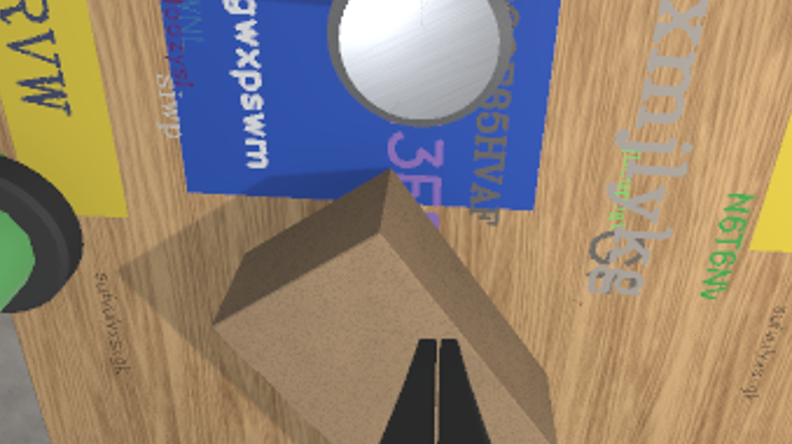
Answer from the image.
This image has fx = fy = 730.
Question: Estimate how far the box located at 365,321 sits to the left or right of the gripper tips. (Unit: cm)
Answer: It's 3.8cm to the left.

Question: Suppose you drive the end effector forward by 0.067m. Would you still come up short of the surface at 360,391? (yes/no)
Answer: yes

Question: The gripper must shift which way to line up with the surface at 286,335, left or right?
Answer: My answer: left.

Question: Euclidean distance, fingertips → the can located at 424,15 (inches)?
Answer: About 3.8in from the can located at 424,15.

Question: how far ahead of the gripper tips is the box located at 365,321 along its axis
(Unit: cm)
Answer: Close to 14.9cm.

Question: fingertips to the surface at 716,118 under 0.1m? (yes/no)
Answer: no

